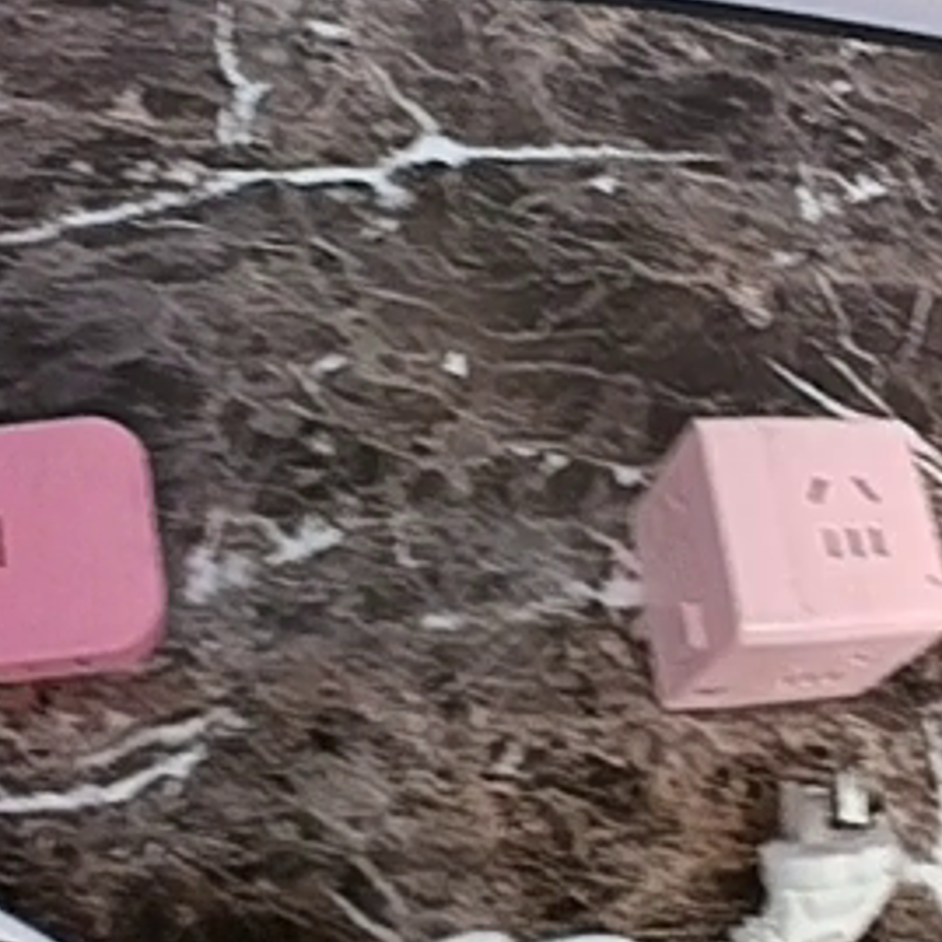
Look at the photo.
Operator: Does the pink cube-shaped plastic plug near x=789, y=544 have a width larger than 3.3 cm?
Robot: Yes
Operator: Does the pink cube-shaped plastic plug have to move left or right to be centred horizontally in the picture?
Robot: Left
